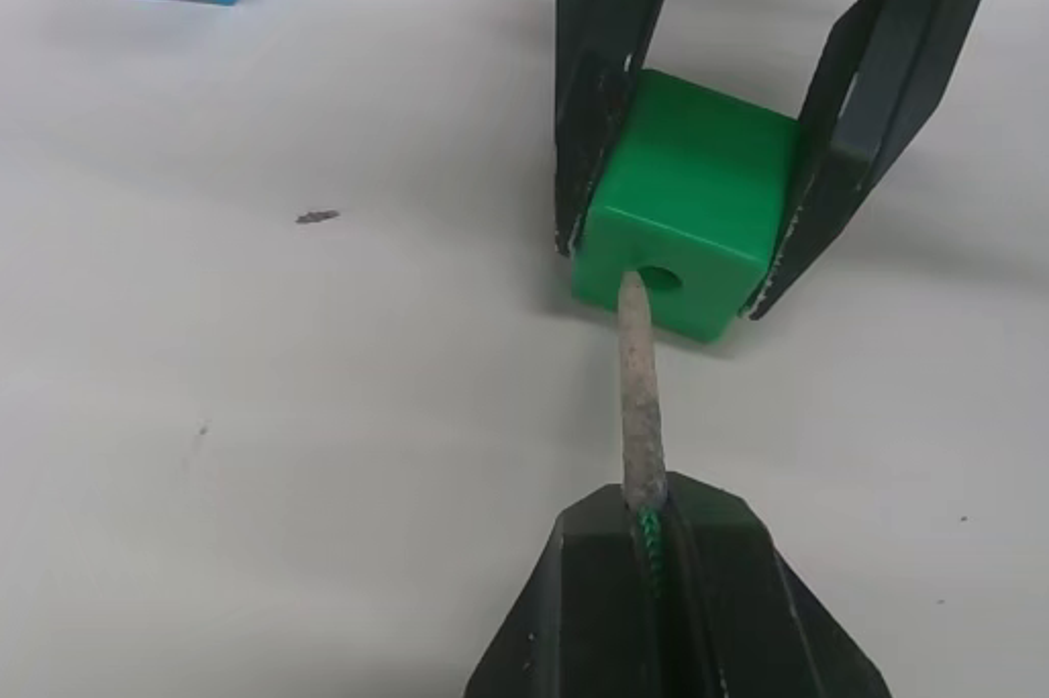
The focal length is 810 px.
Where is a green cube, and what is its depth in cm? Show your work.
Position in the image: (686, 209)
Edge pixels: (603, 179), (775, 239)
Size in the image = √((775 − 603)² + (239 − 179)²) = 182 px
Real size ≈ 2.7 cm
Depth = focal length × real size ÷ size in the image = 810 × 2.7 ÷ 182 = 12.0 cm
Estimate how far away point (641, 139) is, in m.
0.123
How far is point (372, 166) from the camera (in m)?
0.155
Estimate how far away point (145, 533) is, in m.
0.119
